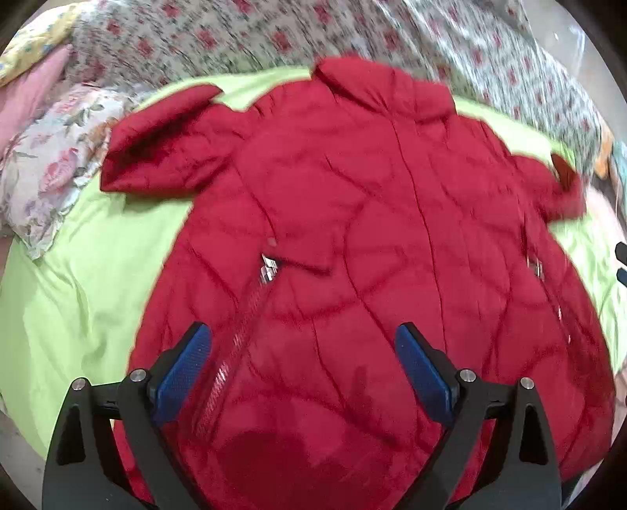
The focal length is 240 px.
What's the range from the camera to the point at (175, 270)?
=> around 17.2 cm
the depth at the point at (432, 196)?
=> around 23.5 cm
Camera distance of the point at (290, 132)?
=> around 25.5 cm
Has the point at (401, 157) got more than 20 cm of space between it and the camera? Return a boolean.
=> true
